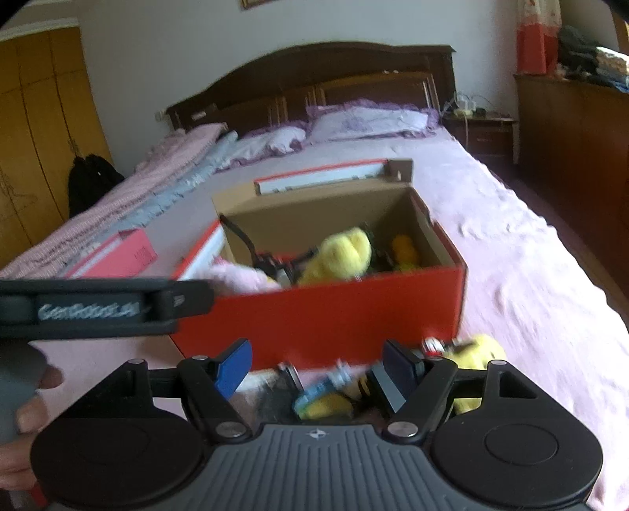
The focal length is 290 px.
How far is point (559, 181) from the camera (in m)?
1.15
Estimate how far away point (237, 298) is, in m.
0.28
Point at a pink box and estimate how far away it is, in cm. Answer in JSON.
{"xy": [127, 252], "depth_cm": 62.1}
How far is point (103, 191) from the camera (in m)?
2.04
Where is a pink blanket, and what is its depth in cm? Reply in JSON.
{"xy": [180, 151], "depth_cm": 144.7}
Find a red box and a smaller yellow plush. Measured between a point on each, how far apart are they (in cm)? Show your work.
Red box: at (313, 327), depth ~ 28.7 cm
Smaller yellow plush: at (344, 256), depth ~ 28.5 cm
Difference across the image ~ 7.6 cm
Depth difference = 28.7 - 28.5 = 0.2 cm
Total distance = sqrt(difference across the image**2 + depth difference**2) = sqrt(7.6**2 + 0.2**2) = 7.6 cm
